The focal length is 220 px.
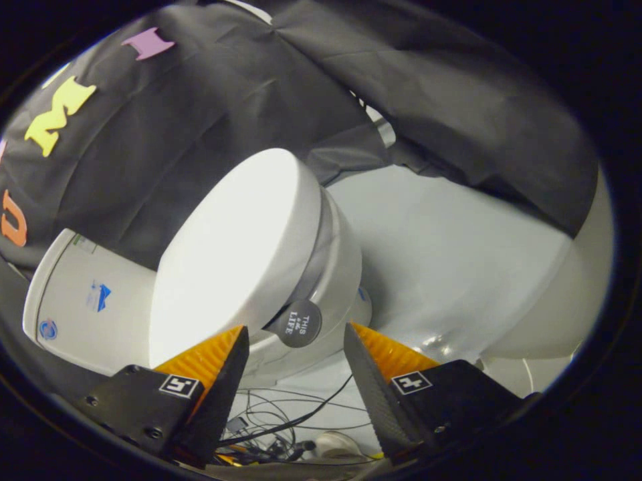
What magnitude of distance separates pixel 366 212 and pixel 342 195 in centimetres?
16.3

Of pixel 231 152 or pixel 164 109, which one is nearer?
pixel 164 109

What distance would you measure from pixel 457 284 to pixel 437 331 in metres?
0.12

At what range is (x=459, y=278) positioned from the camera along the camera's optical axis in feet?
1.33

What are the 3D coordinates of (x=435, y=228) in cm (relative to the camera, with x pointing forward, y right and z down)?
(51.7, 30.6, -3.6)

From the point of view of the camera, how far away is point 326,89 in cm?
64.0

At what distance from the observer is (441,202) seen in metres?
0.55

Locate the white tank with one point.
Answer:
[84,307]

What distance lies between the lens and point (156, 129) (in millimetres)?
543

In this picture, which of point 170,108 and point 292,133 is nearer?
point 170,108

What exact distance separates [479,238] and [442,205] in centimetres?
16.6

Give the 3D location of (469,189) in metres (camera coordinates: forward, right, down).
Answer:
(0.515, 0.455, -0.176)

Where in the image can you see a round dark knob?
(299, 324)

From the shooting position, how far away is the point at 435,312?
39.1cm

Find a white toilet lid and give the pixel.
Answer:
[238,254]

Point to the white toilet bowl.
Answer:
(339, 280)

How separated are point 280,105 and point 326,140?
0.27m

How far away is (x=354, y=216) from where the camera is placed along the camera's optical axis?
701 millimetres

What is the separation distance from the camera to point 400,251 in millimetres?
537

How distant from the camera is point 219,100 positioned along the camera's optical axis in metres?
0.61

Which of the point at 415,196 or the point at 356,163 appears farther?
the point at 356,163

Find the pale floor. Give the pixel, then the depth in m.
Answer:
(452, 254), 0.449 m
